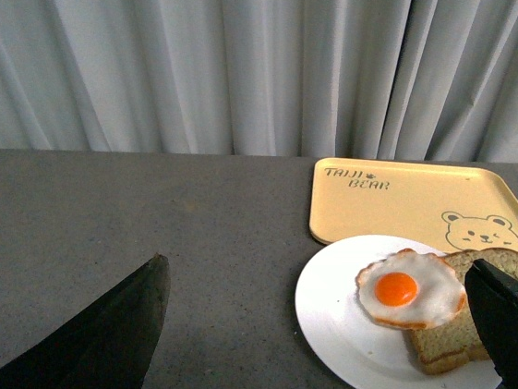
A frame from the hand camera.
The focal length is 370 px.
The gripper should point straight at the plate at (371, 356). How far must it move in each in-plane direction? Right: 2.9 inches and down: 9.1 inches.
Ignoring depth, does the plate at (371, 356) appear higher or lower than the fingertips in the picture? Lower.
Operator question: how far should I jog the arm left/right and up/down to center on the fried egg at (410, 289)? Right: 4.6 inches and down: 7.7 inches.
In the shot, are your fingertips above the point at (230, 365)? Yes.
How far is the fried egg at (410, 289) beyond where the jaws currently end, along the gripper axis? Around 7.3 inches.
